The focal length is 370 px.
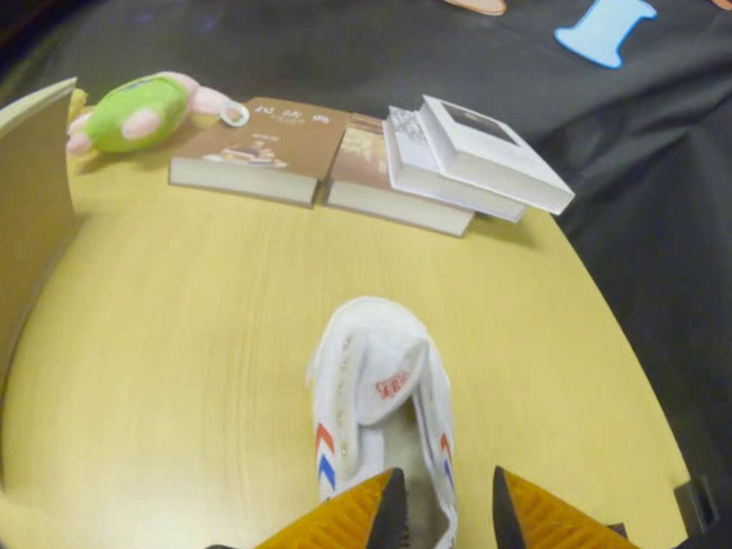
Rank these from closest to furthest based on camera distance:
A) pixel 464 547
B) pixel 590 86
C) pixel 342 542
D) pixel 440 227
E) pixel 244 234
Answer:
pixel 342 542
pixel 464 547
pixel 244 234
pixel 440 227
pixel 590 86

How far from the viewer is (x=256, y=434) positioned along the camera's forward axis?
207 millimetres

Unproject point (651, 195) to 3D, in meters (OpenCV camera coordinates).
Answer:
(0.748, -0.295, 0.774)

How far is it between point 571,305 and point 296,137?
42.8 centimetres

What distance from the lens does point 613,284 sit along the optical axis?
2.912 feet

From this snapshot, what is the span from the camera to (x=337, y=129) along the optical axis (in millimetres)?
497

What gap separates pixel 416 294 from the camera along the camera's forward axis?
13.62 inches

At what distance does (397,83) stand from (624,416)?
78.9 cm

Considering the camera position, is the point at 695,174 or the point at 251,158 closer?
the point at 251,158

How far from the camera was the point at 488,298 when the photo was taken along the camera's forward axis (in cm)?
37.1

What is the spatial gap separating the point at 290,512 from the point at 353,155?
421mm

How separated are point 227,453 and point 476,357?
22.4cm

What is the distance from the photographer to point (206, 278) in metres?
0.291

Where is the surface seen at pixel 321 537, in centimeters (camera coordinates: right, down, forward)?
(-2.0, 8.7, 8.4)

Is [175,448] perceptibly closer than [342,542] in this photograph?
No

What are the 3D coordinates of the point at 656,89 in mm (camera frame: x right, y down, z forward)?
(635, -583, 588)

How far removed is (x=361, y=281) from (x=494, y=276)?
0.535 ft

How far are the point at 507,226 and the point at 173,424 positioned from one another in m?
0.480

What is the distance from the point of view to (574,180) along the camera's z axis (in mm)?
817

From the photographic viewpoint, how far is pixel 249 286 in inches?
11.72

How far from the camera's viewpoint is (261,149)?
39.2cm

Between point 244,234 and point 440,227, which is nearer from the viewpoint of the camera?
point 244,234

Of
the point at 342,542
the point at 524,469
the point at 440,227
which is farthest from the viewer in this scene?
the point at 440,227
